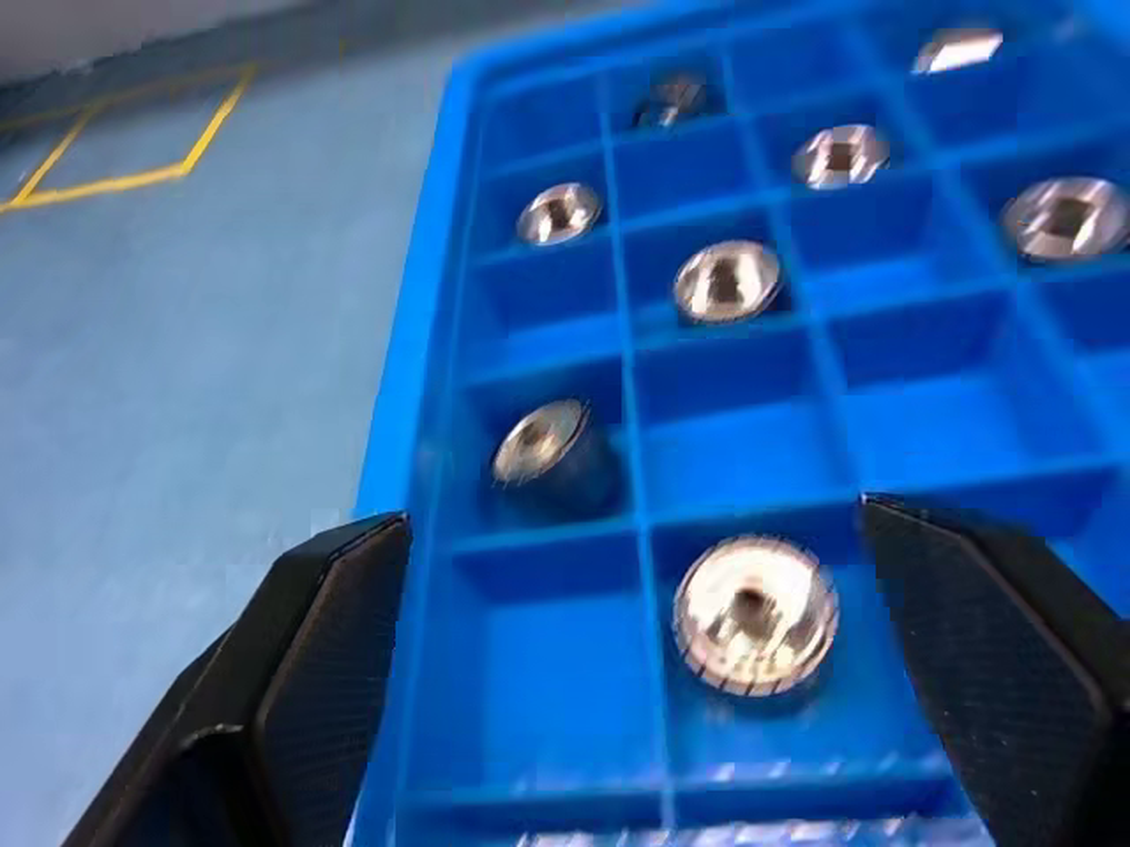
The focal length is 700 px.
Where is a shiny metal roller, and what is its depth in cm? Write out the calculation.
Location: (754, 625)
Edge pixels: (673, 616), (837, 616)
Apparent span = 837 - 673 = 164 px
Real span: about 3.6 cm
Distance = focal length * real span / apparent span = 700 * 3.6 / 164 = 15.4 cm
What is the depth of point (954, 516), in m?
0.086
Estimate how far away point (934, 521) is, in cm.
8.6
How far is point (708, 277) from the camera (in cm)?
21.6
